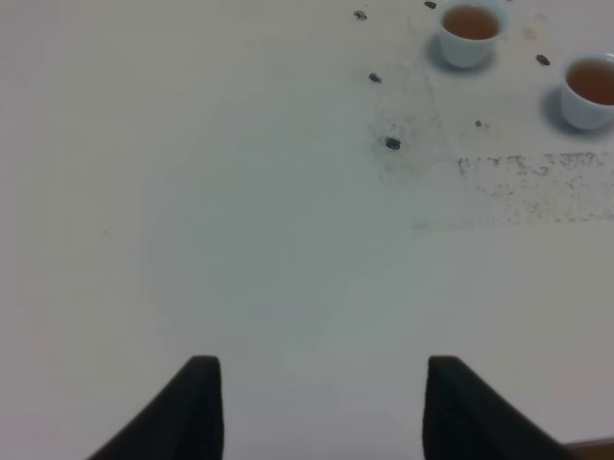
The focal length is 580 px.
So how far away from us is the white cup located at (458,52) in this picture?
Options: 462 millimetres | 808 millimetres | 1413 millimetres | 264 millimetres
462 millimetres
